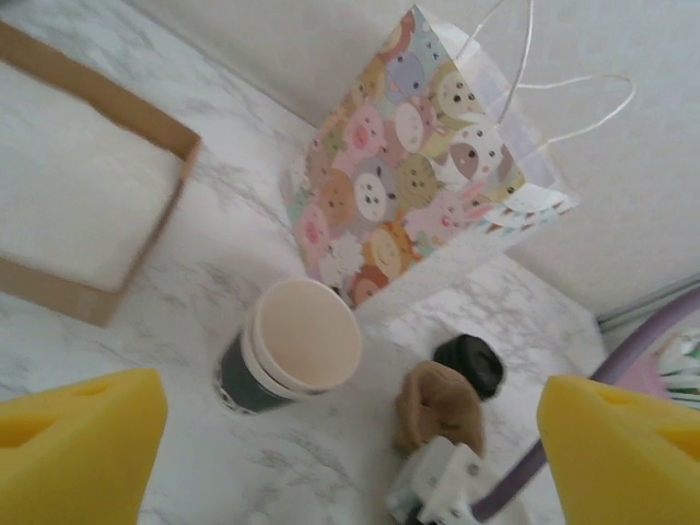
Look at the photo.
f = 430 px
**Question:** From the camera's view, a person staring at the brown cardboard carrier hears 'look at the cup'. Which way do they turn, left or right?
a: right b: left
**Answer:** a

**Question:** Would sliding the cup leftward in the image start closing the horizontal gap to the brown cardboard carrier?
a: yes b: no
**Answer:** a

